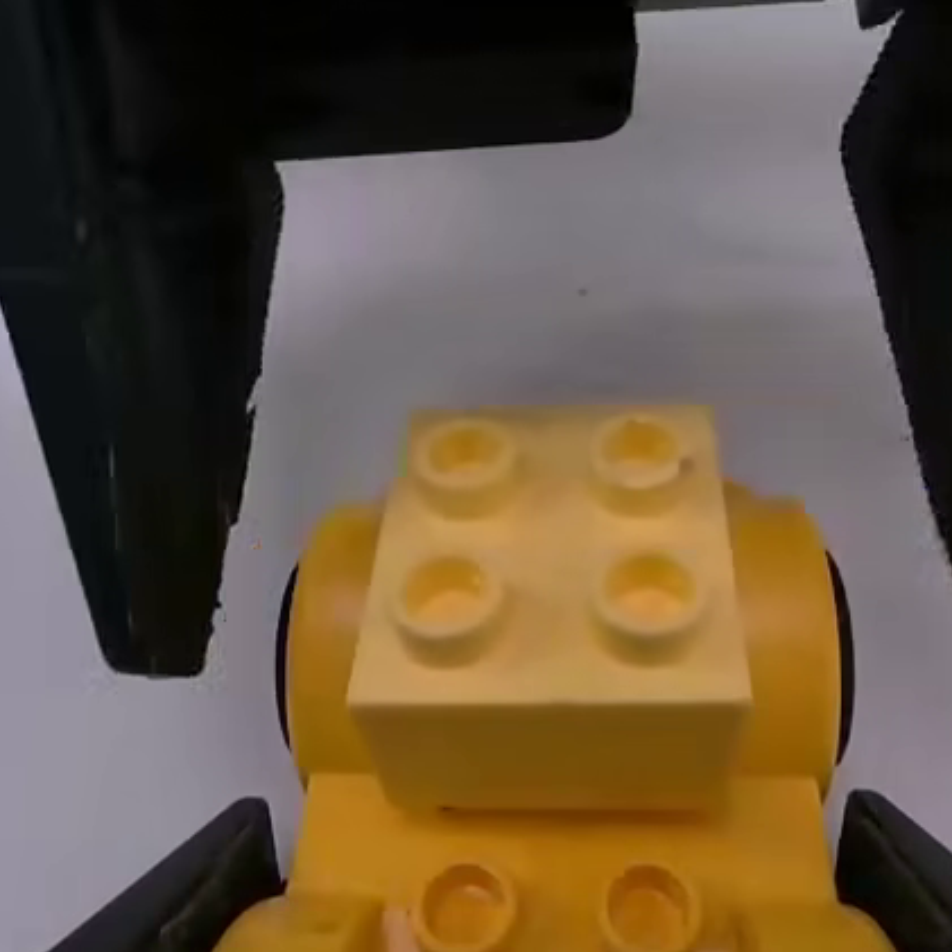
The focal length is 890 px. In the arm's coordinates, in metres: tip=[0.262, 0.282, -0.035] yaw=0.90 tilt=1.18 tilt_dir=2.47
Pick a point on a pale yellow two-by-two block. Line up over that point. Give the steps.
Pale yellow two-by-two block: at (548, 738)
Going straight down, the gripper lands at: (560, 848)
Gap right in the image ≈ 0.000 m
Gap up in the image ≈ -0.004 m
Image right, in the arm's axes = (cos(yaw), sin(yaw)) = (cos(0.90), sin(0.90)) = (0.622, 0.783)
Image up, in the arm's axes = (-sin(yaw), cos(yaw)) = (-0.783, 0.622)
Move = gap right × image right + gap up × image up = 0.000 × (0.622, 0.783) + (-0.004) × (-0.783, 0.622) = (0.003, -0.002) m
Goal = tip + move = (0.262, 0.282) + (0.003, -0.002) = (0.265, 0.280) m
Distance to move = √(0.003² + (-0.002)²) = 0.004 m
Lined up before the move (within 0.02 m)? 0.004 < 0.02, so yes
